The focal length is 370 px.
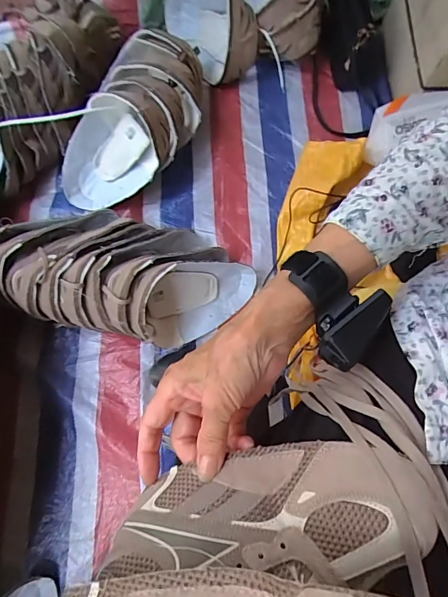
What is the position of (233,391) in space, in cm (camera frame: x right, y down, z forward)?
(0.6, 6.5, 26.2)

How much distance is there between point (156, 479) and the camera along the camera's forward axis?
29.5 cm

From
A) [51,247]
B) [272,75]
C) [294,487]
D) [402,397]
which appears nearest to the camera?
[294,487]

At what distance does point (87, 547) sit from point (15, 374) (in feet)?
1.116

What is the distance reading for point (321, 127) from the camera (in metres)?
0.837

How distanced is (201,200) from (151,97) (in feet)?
0.707

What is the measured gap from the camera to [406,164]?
289mm

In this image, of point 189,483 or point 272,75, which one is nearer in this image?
point 189,483

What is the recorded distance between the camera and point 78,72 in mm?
743

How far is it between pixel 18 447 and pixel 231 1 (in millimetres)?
968

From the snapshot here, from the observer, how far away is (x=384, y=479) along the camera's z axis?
23.7 centimetres

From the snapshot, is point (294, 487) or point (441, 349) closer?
point (294, 487)

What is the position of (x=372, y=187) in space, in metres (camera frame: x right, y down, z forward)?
(0.117, -0.087, 0.293)

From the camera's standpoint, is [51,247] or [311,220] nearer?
[51,247]

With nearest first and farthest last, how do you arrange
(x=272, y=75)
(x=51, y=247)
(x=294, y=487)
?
(x=294, y=487), (x=51, y=247), (x=272, y=75)

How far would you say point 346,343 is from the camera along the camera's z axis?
0.905 feet

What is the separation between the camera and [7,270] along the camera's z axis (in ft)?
2.055

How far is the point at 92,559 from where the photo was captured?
2.137 feet

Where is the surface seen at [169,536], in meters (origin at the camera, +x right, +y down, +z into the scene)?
(-0.037, 0.160, 0.250)

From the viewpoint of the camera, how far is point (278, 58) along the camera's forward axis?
0.842 m

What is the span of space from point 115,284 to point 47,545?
482mm

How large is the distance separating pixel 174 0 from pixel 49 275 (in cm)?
66.6

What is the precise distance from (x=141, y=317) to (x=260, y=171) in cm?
43.0
